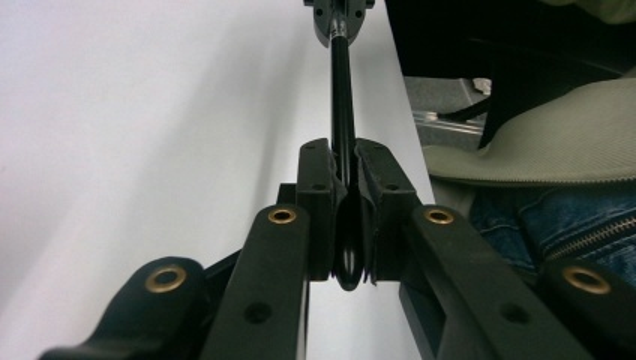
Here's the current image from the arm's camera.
**Question:** If I'm looking through this camera, how far away is the point at [341, 17], in cm?
**Answer:** 14.6

**Question:** Estimate the camera's range to the point at [15, 99]. Answer in cm.
**Answer:** 23.6

**Question:** the depth at the point at [248, 86], in cm?
**Answer:** 28.2

